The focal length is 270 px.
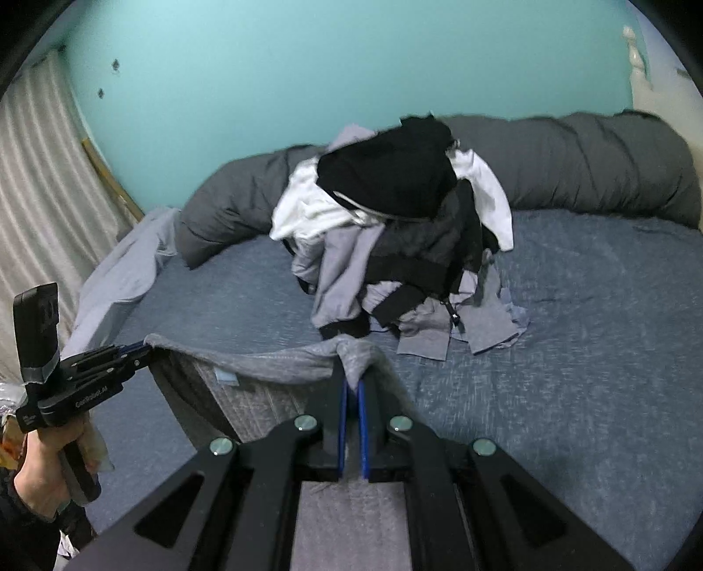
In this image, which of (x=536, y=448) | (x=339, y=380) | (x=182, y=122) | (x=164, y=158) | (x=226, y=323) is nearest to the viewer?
(x=339, y=380)

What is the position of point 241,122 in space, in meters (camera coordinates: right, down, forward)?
(-0.432, -0.702, 0.823)

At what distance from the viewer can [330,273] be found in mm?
455

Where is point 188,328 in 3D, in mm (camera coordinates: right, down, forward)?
(-439, 70, 633)

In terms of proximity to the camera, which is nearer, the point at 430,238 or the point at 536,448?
the point at 536,448

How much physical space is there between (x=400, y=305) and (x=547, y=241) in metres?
0.342

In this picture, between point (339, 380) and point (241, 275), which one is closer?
point (339, 380)

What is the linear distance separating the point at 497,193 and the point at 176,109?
4.221ft

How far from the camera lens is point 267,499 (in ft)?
0.158

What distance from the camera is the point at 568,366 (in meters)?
0.280

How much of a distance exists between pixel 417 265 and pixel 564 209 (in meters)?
0.428

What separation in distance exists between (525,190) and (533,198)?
0.088 feet

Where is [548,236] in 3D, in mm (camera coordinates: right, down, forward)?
(399, -133, 431)

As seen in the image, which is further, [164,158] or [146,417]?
[164,158]

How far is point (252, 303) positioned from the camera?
0.604 metres

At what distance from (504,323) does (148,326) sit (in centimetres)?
97.0

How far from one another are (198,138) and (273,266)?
0.821 metres

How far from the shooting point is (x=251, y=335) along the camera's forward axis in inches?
21.00

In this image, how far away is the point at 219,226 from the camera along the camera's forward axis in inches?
29.50

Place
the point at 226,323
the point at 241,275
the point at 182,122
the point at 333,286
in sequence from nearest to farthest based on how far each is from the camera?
the point at 333,286, the point at 226,323, the point at 241,275, the point at 182,122

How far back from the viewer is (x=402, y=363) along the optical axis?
1.281ft

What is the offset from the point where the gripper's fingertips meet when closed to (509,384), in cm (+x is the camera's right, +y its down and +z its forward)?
(21.0, 7.3, 17.7)

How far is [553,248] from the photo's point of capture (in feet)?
1.345

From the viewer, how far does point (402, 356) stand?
1.306 ft

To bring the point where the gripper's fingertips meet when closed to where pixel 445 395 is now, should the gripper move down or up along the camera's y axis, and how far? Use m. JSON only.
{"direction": "down", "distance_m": 0.089}

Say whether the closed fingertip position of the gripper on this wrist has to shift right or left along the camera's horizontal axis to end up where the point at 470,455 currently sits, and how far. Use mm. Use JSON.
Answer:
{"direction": "right", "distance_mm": 33}

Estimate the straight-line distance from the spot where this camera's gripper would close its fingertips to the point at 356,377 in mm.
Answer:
22
